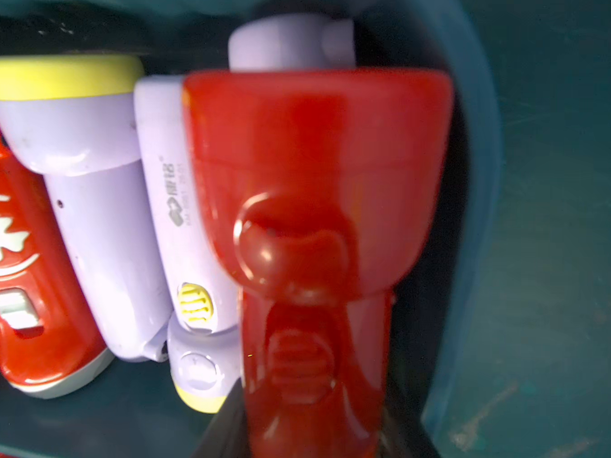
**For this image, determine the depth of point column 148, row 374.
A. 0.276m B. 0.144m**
B

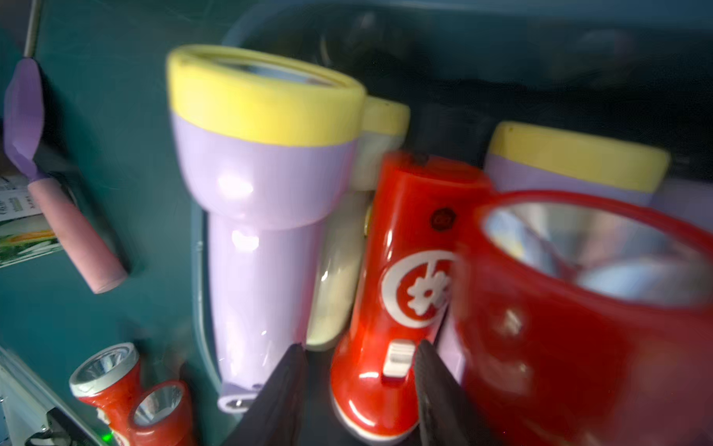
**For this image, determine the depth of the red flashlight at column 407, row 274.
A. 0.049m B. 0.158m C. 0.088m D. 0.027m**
C

